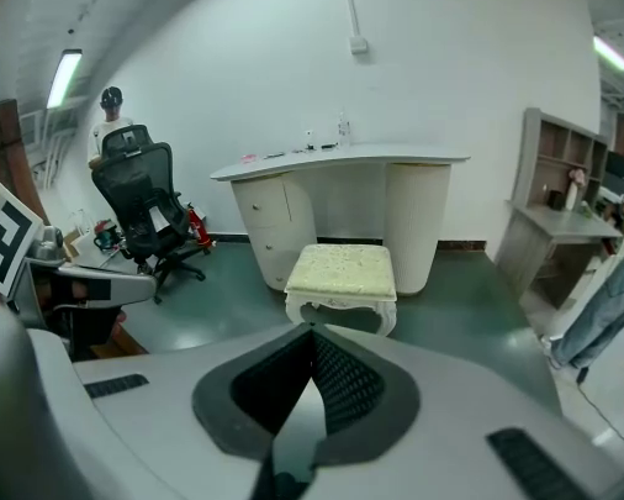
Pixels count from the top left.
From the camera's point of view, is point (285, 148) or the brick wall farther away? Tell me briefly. I don't see any brick wall in this image.
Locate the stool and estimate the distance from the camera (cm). (342, 270), 59.5 centimetres
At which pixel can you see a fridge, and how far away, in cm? There isn't a fridge in this view.
